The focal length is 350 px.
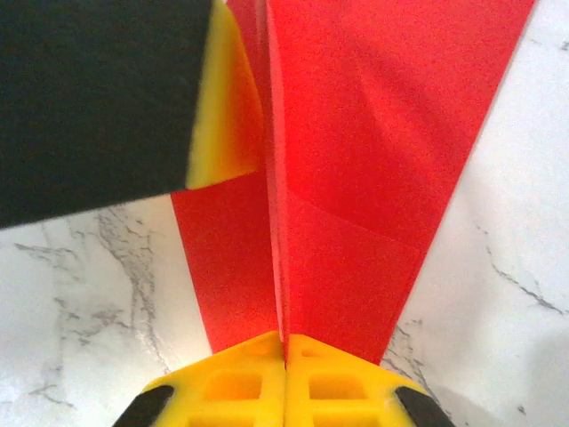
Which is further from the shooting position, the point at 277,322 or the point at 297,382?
the point at 277,322

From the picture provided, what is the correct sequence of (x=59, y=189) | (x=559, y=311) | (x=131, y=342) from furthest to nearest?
1. (x=131, y=342)
2. (x=559, y=311)
3. (x=59, y=189)

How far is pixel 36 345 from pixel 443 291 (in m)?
0.14

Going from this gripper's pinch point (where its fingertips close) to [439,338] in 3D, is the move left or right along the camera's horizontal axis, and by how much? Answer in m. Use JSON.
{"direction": "right", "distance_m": 0.041}

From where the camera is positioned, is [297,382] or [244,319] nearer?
[297,382]

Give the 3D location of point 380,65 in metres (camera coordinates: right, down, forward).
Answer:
(0.029, -0.045, 0.105)

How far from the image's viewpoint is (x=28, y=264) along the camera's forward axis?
0.421 ft

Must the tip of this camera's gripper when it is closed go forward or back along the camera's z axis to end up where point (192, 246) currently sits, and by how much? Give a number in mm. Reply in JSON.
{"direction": "forward", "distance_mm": 21}

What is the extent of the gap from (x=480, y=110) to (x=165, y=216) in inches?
4.05

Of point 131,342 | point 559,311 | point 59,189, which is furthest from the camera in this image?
point 131,342

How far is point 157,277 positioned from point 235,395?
2.22 inches

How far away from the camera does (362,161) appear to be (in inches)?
4.08

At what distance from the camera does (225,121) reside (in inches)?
2.51

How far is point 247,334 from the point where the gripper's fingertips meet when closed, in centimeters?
1.7

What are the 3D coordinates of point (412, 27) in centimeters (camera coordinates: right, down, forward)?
(3.8, -5.7, 10.4)

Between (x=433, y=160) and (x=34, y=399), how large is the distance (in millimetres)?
151

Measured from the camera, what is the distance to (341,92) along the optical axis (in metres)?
0.11

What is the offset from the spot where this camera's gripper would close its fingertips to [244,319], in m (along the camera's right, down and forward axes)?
(-0.013, -0.004, 0.014)

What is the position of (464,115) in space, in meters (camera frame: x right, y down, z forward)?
(0.052, -0.029, 0.100)

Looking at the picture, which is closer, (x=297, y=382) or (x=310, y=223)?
(x=297, y=382)

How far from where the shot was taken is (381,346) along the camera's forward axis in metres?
0.10

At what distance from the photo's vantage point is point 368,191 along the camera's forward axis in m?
0.10

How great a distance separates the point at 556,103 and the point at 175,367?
0.14m

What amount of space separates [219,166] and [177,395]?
0.04m

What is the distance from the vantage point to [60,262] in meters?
0.12

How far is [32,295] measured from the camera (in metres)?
0.13

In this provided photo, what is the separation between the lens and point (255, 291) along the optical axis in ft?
0.35
